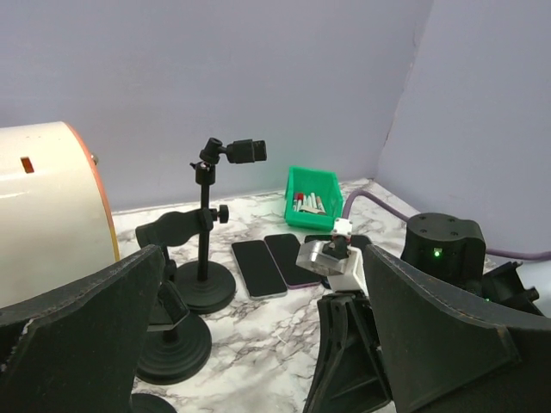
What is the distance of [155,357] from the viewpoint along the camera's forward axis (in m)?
0.43

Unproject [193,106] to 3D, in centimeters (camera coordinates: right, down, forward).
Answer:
(-17.1, -21.0, 67.7)

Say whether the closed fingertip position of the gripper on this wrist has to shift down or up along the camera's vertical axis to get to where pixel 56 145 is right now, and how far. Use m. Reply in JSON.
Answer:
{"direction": "up", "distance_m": 0.092}

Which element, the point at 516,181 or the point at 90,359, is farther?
the point at 516,181

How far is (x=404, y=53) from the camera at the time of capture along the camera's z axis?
2.893 feet

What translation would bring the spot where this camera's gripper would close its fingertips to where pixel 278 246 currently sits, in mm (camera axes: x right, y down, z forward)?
(7, 53, 531)

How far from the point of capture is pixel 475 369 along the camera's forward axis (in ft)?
0.21

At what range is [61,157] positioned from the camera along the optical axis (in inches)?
14.54

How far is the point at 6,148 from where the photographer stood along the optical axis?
35.5 centimetres

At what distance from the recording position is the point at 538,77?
2.225 ft

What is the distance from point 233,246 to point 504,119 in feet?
2.15

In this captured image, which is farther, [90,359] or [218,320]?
[218,320]

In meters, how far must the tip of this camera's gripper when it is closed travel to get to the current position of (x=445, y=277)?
0.24

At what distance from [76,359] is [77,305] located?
0.54 inches

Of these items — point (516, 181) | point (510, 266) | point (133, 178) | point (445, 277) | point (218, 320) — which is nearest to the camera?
point (445, 277)

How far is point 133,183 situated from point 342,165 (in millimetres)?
574

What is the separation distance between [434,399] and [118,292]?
0.10 meters

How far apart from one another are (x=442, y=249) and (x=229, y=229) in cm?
48.3

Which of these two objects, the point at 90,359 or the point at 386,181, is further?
the point at 386,181

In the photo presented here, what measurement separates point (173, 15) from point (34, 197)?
1.328ft

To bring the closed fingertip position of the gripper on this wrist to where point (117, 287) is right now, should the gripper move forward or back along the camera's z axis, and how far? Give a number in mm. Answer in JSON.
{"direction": "back", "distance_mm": 42}

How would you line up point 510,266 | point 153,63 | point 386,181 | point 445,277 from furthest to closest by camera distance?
point 386,181, point 153,63, point 510,266, point 445,277

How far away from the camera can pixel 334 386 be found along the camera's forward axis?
0.984ft

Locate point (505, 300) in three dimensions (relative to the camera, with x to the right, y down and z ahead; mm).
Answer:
(217, 86, 318)

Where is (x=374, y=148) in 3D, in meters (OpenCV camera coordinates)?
(0.293, -0.190, 1.024)

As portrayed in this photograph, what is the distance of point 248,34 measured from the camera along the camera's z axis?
654 millimetres

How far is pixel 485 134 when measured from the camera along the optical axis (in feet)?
2.56
